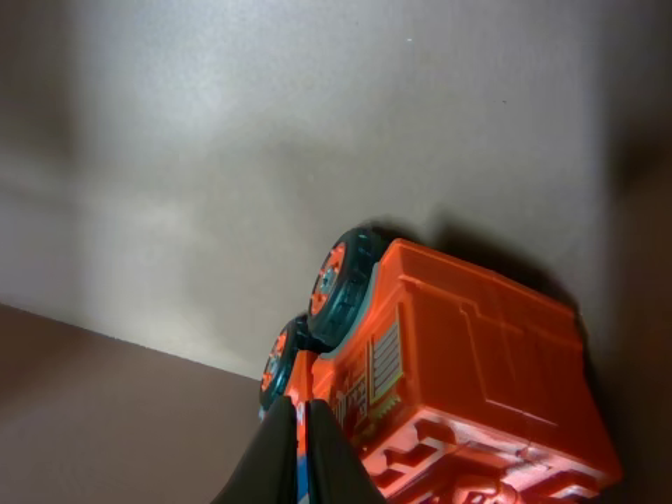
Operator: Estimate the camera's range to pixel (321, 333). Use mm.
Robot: 120 mm
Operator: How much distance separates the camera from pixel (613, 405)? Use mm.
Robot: 103 mm
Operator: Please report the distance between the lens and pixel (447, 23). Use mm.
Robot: 100 mm
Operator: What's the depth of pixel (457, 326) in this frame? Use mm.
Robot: 99 mm
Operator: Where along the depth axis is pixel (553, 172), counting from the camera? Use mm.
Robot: 120 mm
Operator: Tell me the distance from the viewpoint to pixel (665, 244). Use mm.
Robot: 104 mm
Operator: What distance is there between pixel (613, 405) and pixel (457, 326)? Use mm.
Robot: 40 mm
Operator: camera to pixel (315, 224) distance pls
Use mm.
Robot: 136 mm
